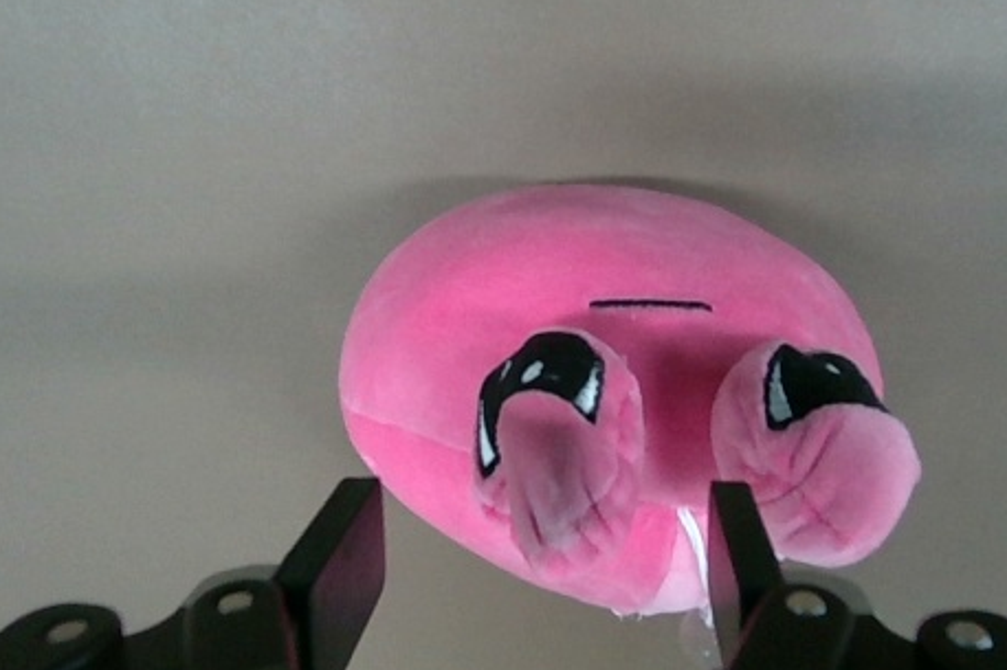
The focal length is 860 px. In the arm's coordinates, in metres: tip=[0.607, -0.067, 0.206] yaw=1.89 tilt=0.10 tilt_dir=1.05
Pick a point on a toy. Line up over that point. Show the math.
Toy: at (590, 354)
Spot straight below the gripper: (541, 490)
Offset right in the picture ~ 0.013 m
Offset up in the picture ~ 0.023 m
Picture right, in the arm's axes = (cos(yaw), sin(yaw)) = (cos(1.89), sin(1.89)) = (-0.314, 0.949)
Picture up, in the arm's axes = (-sin(yaw), cos(yaw)) = (-0.949, -0.314)
Move = offset right * picture right + offset up * picture up = 0.013 * (-0.314, 0.949) + 0.023 * (-0.949, -0.314) = (-0.026, 0.005) m
New position = tip + move = (0.607, -0.067) + (-0.026, 0.005) = (0.581, -0.062) m
Distance to move = sqrt((-0.026)**2 + 0.005**2) = 0.026 m
Already lined up (within 0.02 m)? 0.026 >= 0.02, so no
